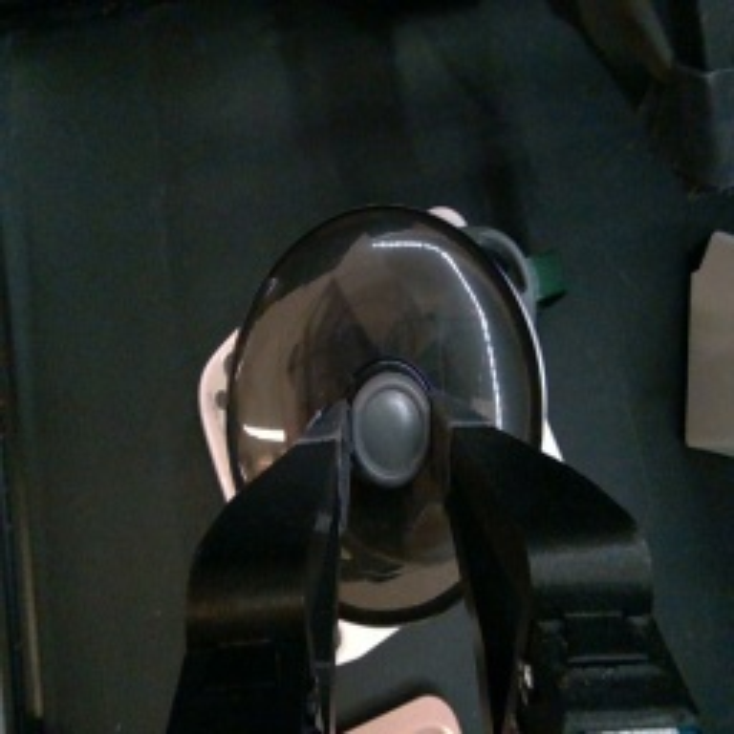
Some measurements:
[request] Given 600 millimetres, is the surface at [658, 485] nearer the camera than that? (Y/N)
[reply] Y.
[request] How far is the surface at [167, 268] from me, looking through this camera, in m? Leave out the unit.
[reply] 0.28
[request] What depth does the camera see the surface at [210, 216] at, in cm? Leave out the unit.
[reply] 29
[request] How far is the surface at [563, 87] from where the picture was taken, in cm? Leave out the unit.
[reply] 33
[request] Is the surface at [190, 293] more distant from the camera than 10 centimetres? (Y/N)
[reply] Y.
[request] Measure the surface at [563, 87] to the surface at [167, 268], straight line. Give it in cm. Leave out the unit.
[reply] 30
